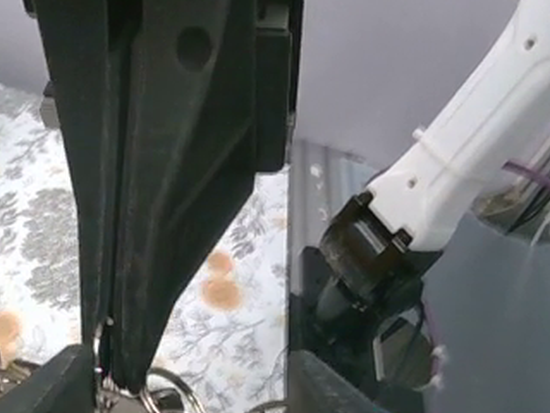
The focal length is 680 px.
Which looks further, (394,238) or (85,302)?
(394,238)

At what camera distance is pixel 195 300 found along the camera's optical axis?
61.2 cm

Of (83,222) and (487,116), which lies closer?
(83,222)

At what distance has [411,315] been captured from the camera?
0.68 meters

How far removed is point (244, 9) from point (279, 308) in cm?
50.3

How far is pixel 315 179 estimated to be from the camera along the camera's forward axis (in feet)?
2.67

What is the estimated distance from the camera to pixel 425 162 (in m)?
0.52

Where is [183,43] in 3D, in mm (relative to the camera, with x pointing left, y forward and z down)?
(20, 150, -35)

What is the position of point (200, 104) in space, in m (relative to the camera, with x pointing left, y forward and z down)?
(0.017, 0.152, -0.022)

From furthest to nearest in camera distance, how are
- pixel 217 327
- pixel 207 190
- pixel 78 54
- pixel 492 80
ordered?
pixel 217 327, pixel 492 80, pixel 207 190, pixel 78 54

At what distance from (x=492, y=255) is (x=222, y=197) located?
0.69 metres

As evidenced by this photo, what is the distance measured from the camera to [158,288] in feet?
0.52

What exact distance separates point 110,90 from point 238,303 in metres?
0.49

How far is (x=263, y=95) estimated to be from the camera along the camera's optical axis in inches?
7.38

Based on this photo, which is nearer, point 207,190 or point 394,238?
point 207,190

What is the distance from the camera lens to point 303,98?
0.83m

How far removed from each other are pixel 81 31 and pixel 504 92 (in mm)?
390

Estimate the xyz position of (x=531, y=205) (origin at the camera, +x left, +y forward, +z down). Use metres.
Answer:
(-0.305, 0.851, 0.001)

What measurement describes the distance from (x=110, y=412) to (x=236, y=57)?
8.9 cm

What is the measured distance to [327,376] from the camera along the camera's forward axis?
120mm

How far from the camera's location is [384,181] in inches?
21.43

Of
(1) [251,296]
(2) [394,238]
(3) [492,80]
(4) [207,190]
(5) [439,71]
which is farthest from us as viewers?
(5) [439,71]

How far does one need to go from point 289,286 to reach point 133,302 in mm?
520
